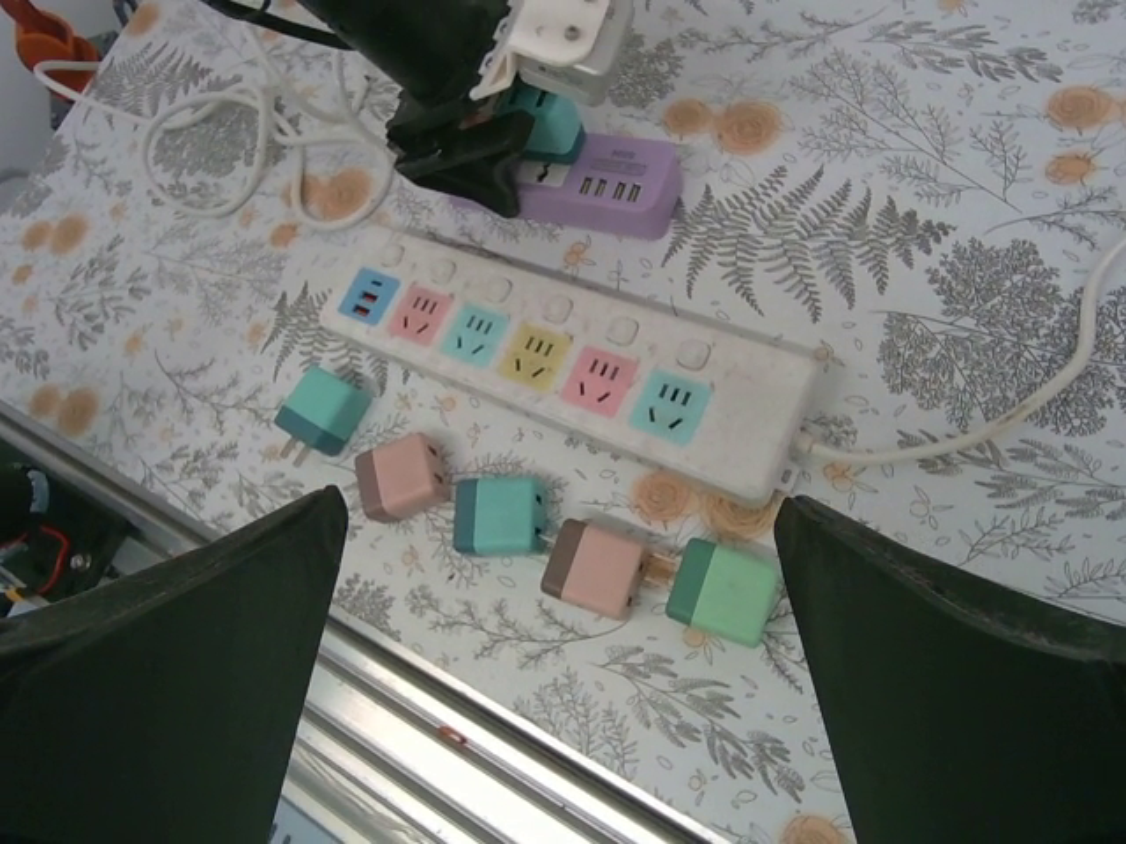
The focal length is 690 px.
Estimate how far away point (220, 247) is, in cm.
53.8
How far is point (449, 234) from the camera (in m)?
0.474
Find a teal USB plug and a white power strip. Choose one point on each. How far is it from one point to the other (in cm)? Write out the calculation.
Teal USB plug: at (556, 132), depth ~ 39.7 cm
White power strip: at (681, 394), depth ~ 35.8 cm
Offset in the image plane ~ 16.6 cm
Depth offset = 39.7 - 35.8 = 3.9 cm
Total distance = sqrt(offset in the image plane**2 + depth offset**2) = sqrt(16.6**2 + 3.9**2) = 17.1 cm
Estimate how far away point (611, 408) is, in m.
0.367
